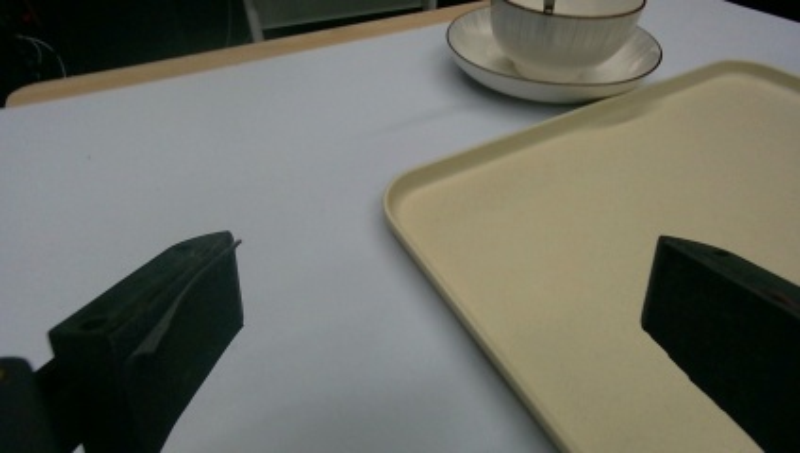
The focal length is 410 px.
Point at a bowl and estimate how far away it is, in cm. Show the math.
Location: (557, 36)
Edges: (495, 39), (627, 39)
Size in the image = 627 - 495 = 132 px
Real size: about 9.7 cm
Distance = focal length * real size / size in the image = 410 * 9.7 / 132 = 30.1 cm
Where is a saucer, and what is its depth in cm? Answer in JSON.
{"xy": [617, 70], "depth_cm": 34.0}
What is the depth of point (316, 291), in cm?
20.9
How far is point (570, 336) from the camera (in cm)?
18.9
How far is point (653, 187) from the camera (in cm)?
26.1
